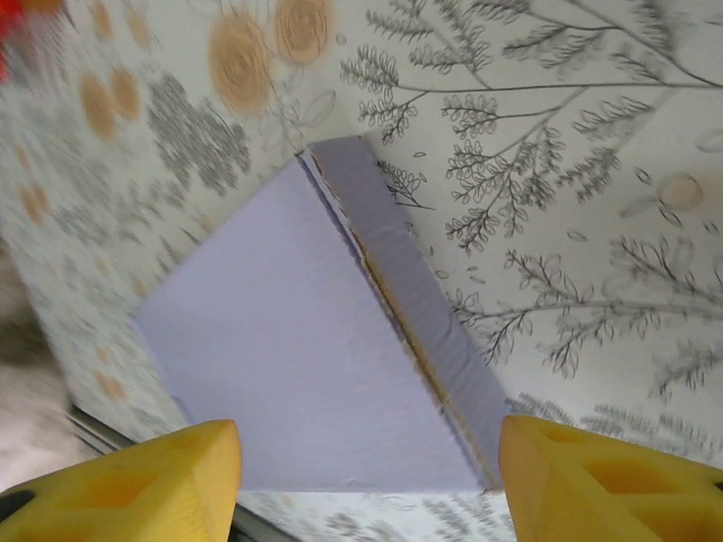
distance camera the point at (x=244, y=102)
Answer:
about 19.8 centimeters
What's the difference between how far the point at (x=383, y=497) is and how far the point at (x=689, y=84) is from the camera?
Answer:
about 13.5 centimeters
Let me check the distance from the point at (x=253, y=22) to the point at (x=609, y=206).
Answer:
about 15.2 centimeters
Please tell me whether the point at (x=253, y=22) or the point at (x=114, y=174) is farther from the camera.
Answer:
the point at (x=114, y=174)
What distance separates the point at (x=609, y=206) from the camera?
Answer:
about 12.5 centimeters
